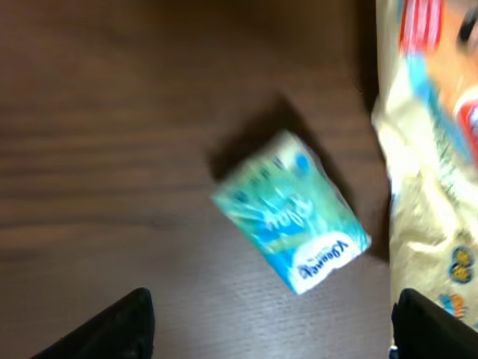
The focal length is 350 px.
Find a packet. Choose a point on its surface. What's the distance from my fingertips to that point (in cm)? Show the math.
Where the fingertips would meet: pixel (267, 310), depth: about 9.5 cm
Packet: pixel (279, 199), depth: about 16.9 cm
Ahead = object depth - fingertip depth = 16.9 - 9.5 = 7.4 cm
Right of the fingertips: about 0.5 cm
Down from the fingertips: about -2.7 cm
Straight-line distance = sqrt(ahead^2 + right^2 + down^2) = sqrt(7.4^2 + 0.5^2 + (-2.7)^2) = 7.9 cm
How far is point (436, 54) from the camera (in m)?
0.149
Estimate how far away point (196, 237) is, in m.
0.204
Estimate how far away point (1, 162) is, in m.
0.183
